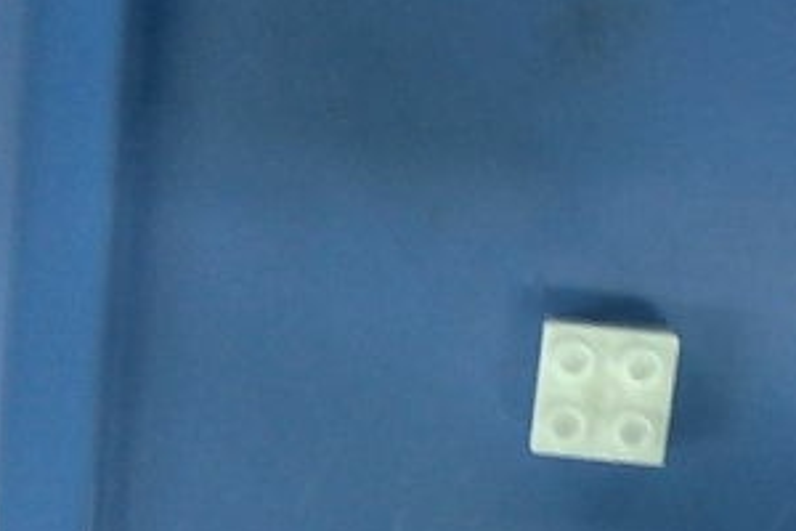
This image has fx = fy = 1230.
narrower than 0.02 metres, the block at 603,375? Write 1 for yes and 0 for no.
0
